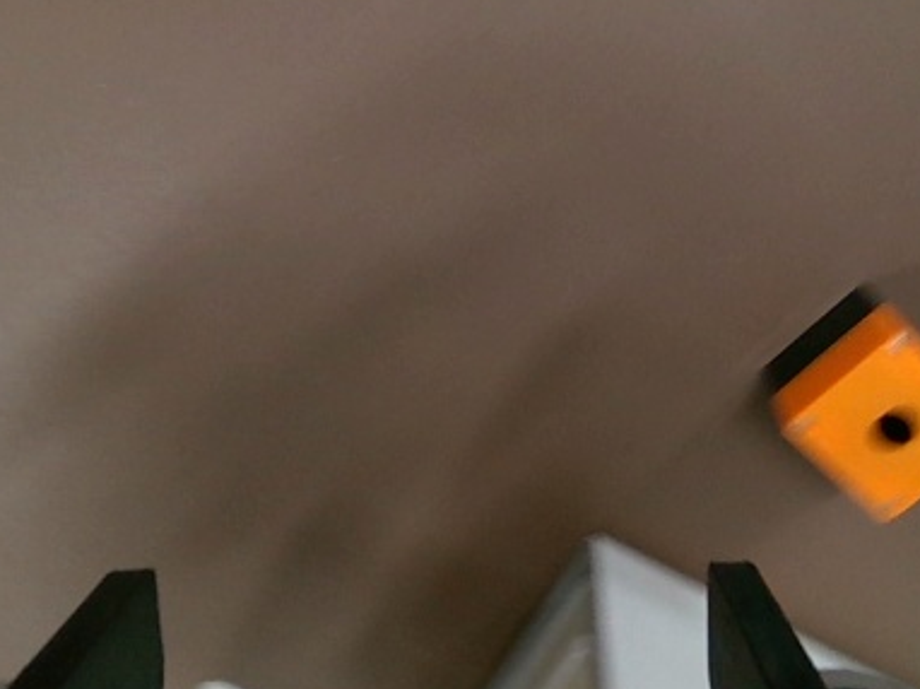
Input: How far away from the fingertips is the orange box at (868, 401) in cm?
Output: 34.6
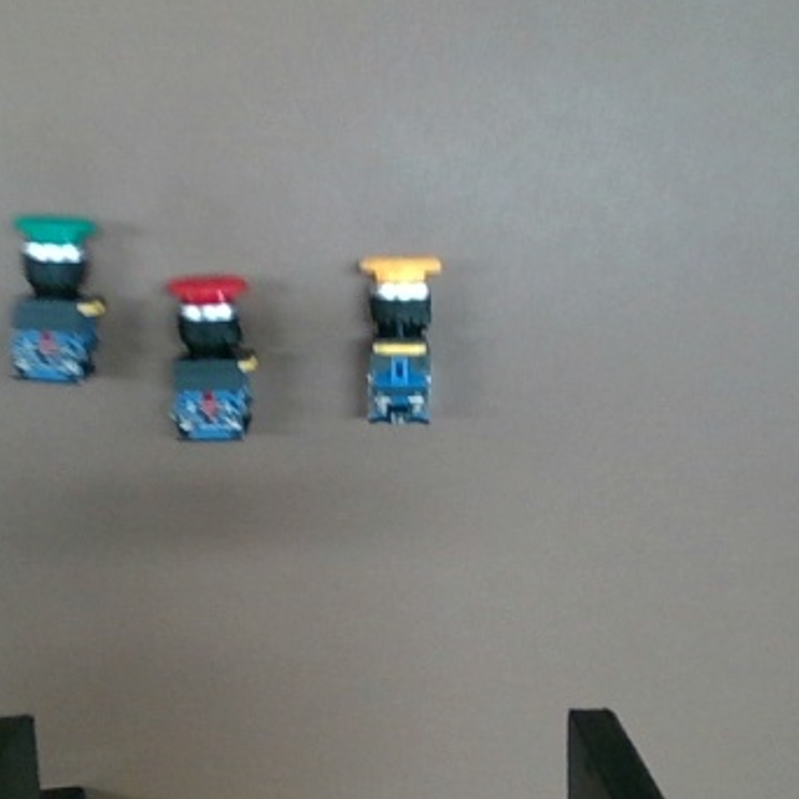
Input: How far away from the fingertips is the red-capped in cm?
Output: 29.3
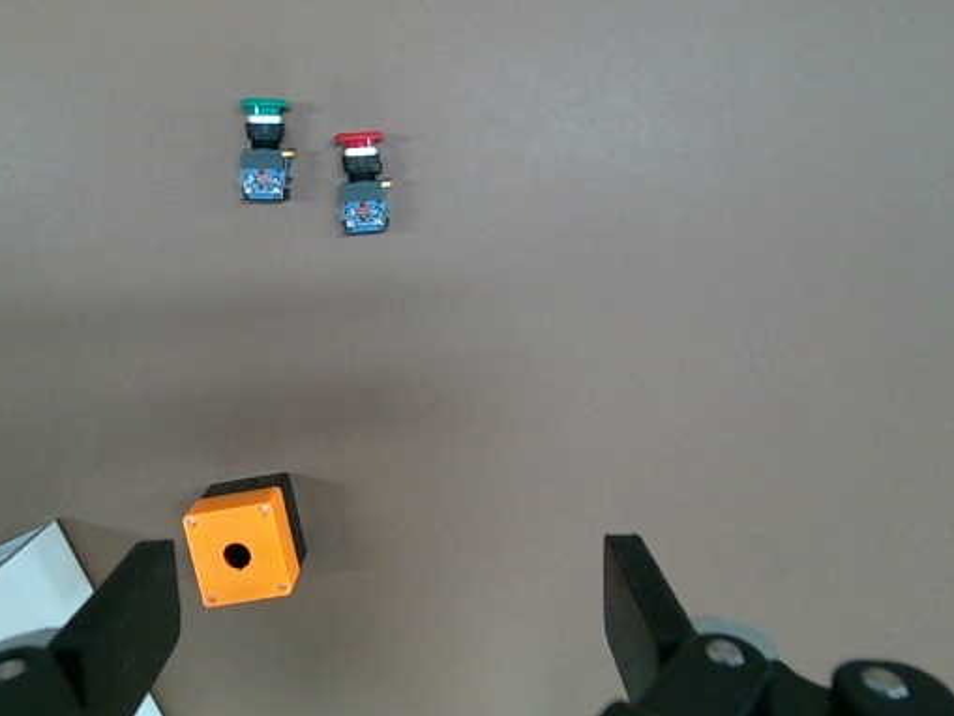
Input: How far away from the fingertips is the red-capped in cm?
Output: 43.2
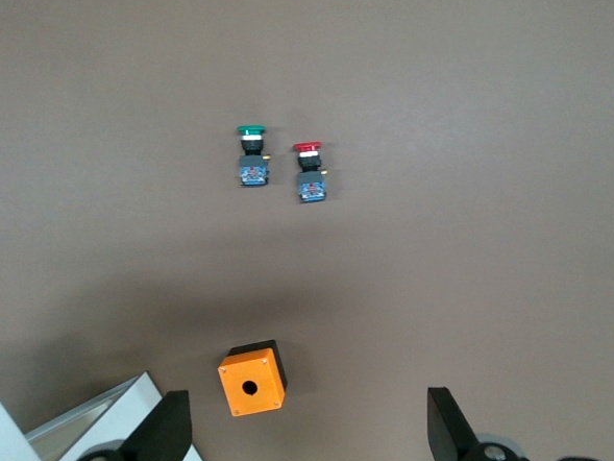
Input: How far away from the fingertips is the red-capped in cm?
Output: 41.6
